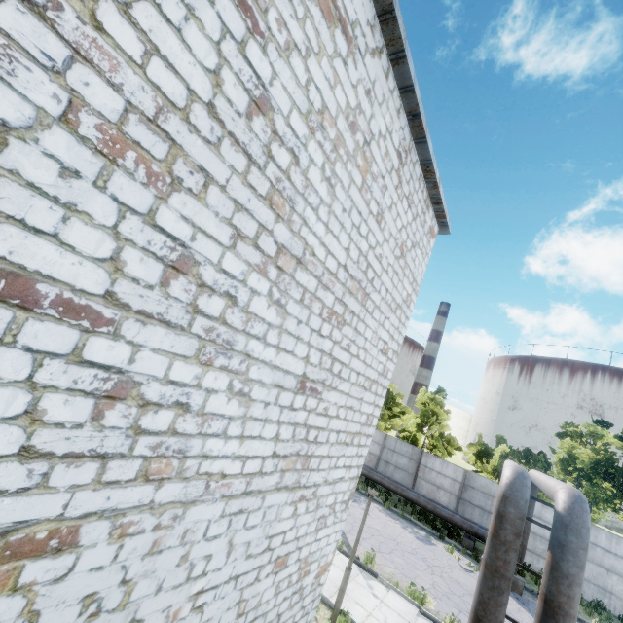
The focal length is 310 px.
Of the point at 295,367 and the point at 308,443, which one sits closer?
the point at 295,367

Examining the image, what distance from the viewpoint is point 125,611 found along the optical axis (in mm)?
3238

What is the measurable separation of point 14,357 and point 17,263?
656 mm

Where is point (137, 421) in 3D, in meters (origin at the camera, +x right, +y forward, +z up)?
(-1.66, 2.97, -1.05)

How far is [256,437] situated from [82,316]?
281cm

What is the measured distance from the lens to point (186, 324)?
3.19 m

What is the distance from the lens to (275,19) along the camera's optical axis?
3.38m

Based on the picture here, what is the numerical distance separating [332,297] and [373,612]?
9756 mm

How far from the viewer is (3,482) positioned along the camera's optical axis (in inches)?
88.5

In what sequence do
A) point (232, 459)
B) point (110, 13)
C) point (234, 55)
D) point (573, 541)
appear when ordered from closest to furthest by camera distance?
point (110, 13)
point (234, 55)
point (232, 459)
point (573, 541)

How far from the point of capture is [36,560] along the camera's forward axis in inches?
98.7

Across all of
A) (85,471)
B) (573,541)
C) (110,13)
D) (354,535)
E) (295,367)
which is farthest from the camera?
(354,535)

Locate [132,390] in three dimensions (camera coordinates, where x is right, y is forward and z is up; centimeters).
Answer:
(-165, 288, -73)

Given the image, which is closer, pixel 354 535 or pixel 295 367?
pixel 295 367

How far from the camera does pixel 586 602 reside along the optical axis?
16.4m

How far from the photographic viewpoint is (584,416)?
65.3 metres

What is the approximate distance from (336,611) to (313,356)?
749 cm

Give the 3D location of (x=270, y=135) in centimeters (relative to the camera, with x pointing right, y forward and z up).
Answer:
(-48, 361, 203)

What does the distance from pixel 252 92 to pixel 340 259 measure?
2.69 m

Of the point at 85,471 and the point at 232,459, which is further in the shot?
the point at 232,459

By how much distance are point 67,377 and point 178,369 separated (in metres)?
0.95

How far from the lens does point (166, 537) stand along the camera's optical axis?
3.49 m

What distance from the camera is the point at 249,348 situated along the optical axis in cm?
397
